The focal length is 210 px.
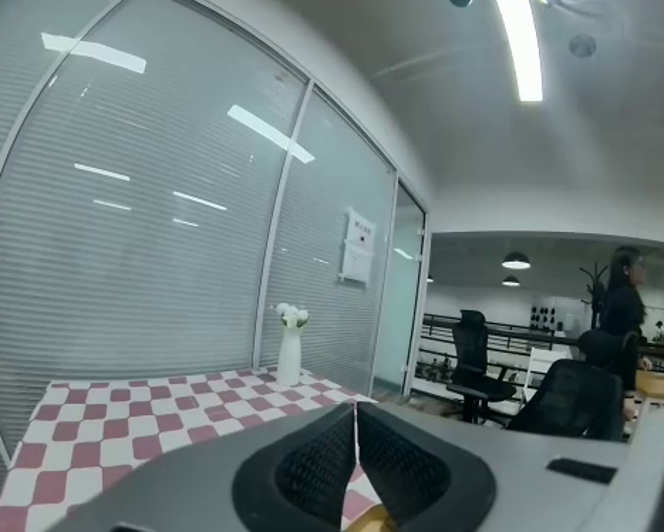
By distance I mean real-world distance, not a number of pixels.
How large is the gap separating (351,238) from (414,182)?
4.207 ft

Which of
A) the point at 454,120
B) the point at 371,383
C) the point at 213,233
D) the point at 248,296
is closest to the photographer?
the point at 213,233

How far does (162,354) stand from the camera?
63.5cm

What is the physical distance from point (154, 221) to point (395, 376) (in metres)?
2.508

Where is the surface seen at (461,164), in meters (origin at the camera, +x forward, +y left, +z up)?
(2.584, -1.763, 1.469)

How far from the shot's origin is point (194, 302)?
0.741m

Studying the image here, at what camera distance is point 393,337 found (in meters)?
2.042

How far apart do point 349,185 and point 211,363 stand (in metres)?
1.288

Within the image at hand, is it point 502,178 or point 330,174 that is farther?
point 502,178

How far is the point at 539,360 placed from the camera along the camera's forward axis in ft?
4.736

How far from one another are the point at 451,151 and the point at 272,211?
2795 millimetres

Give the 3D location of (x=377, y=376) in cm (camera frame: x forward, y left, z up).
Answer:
(186.8, -43.3, -106.6)

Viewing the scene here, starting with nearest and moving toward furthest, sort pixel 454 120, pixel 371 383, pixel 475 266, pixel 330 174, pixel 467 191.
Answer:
pixel 330 174 < pixel 371 383 < pixel 454 120 < pixel 467 191 < pixel 475 266

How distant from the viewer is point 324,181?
1247 millimetres

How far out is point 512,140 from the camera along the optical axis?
6.275 feet

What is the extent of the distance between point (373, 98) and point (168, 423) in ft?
7.643

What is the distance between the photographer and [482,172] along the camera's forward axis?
238.2 centimetres

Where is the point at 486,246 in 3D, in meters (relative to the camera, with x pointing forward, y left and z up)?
(3.592, -3.000, 0.445)

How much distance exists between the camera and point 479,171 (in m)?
2.408

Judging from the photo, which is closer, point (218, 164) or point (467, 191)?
point (218, 164)

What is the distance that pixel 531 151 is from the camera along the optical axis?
6.243 feet

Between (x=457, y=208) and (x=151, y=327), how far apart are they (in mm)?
3065

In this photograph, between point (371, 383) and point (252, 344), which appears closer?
point (252, 344)
